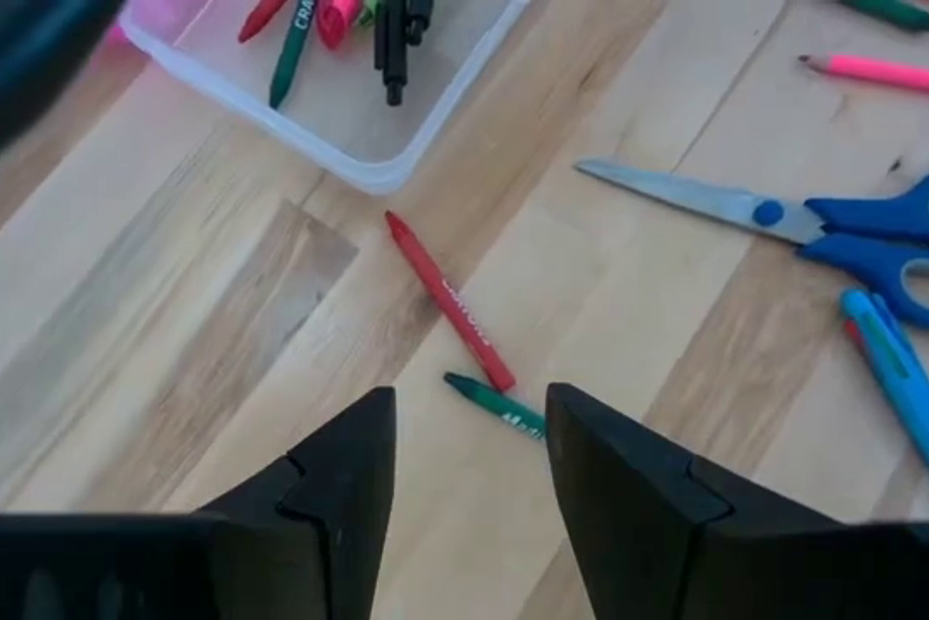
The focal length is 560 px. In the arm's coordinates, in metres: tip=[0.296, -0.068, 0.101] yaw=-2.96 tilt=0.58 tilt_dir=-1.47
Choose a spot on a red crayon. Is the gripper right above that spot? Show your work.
Red crayon: pixel (458, 317)
Going straight down, the gripper lands at: (438, 428)
Offset right in the image ≈ 0.009 m
Offset up in the image ≈ 0.043 m
Image right, in the arm's axes = (cos(yaw), sin(yaw)) = (cos(-2.96), sin(-2.96)) = (-0.984, -0.181)
Image up, in the arm's axes = (-sin(yaw), cos(yaw)) = (0.181, -0.984)
Move = offset right * image right + offset up * image up = 0.009 * (-0.984, -0.181) + 0.043 * (0.181, -0.984) = (-0.001, -0.044) m
Goal = tip + move = (0.296, -0.068) + (-0.001, -0.044) = (0.295, -0.112) m
Length of the move = sqrt((-0.001)^2 + (-0.044)^2) = 0.044 m
Lined up (within 0.02 m)? 0.044 >= 0.02, so no
